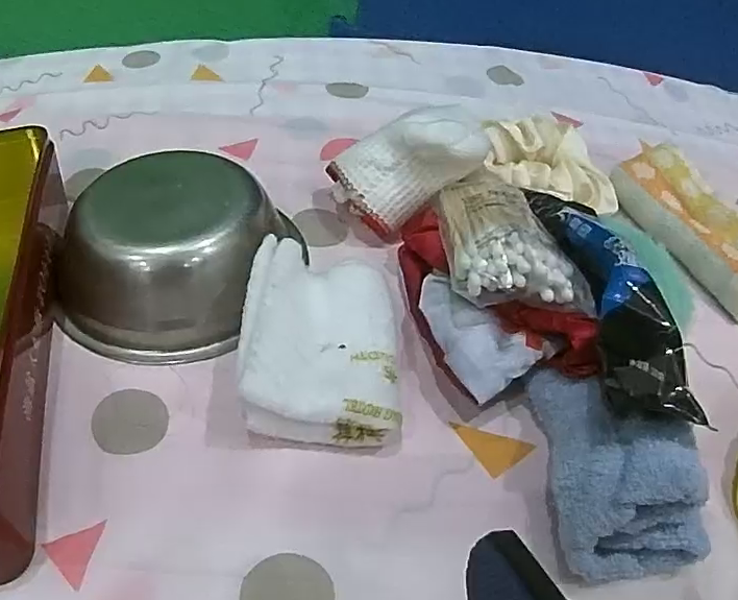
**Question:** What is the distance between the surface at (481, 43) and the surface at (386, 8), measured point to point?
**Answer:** That's roughly 3.6 inches.

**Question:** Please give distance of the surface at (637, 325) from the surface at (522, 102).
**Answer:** Approximately 11.3 inches.

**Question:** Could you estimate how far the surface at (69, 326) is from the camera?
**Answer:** The depth is 10.7 inches.

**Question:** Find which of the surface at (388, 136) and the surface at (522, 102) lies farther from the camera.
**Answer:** That's the surface at (522, 102).

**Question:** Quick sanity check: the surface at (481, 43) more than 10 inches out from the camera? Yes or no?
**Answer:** yes

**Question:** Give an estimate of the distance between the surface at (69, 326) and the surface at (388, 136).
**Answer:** Estimated: 7.2 inches.

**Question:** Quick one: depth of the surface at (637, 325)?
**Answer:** Close to 9.1 inches.

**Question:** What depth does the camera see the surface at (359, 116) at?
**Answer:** I'd estimate 16.8 inches.

